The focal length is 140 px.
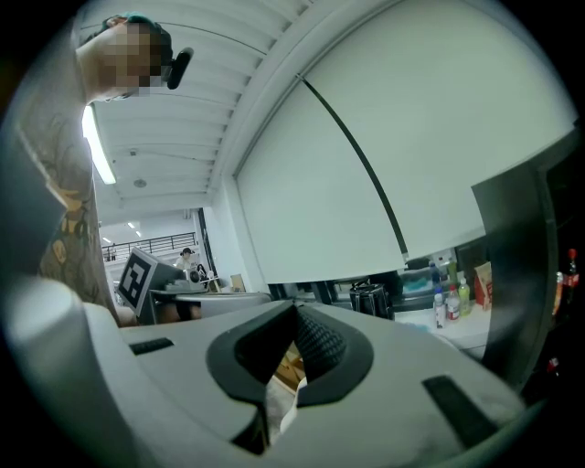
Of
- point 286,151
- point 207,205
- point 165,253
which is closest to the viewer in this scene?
point 286,151

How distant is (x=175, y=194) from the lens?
2.294 m

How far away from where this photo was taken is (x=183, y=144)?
1.445 metres

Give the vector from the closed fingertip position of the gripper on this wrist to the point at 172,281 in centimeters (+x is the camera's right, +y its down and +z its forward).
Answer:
(-14.9, 1.1, 3.1)

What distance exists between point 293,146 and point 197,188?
2407 mm

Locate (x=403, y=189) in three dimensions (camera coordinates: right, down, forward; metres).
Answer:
(0.584, -0.228, 0.609)

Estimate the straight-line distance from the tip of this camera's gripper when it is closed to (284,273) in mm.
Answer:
1438

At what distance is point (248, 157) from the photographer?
1.716m

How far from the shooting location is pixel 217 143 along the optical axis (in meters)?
1.704

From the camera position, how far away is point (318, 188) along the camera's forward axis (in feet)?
3.304

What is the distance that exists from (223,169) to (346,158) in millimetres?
1896

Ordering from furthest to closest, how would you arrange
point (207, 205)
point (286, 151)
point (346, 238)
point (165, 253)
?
1. point (165, 253)
2. point (207, 205)
3. point (286, 151)
4. point (346, 238)

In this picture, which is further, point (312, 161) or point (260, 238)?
point (260, 238)

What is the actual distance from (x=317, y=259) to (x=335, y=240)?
238 millimetres

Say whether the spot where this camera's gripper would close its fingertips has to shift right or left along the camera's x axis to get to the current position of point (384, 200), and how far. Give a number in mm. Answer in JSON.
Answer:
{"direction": "right", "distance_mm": 519}

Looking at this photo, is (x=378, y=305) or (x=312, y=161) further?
(x=312, y=161)

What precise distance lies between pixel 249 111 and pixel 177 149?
1230 millimetres

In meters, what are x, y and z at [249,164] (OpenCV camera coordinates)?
(-0.590, -0.914, 1.695)

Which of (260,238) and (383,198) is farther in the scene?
(260,238)

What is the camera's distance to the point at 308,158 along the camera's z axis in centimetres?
102.0

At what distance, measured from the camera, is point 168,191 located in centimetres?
211.5

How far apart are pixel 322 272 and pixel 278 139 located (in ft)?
4.386

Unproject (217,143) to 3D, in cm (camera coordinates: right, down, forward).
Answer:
(-114.4, -132.7, 169.0)

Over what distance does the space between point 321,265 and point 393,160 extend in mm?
885

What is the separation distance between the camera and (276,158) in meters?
1.297

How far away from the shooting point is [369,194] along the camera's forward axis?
0.748 metres

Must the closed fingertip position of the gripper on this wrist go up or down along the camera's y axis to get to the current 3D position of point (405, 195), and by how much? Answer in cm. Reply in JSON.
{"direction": "up", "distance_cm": 25.2}
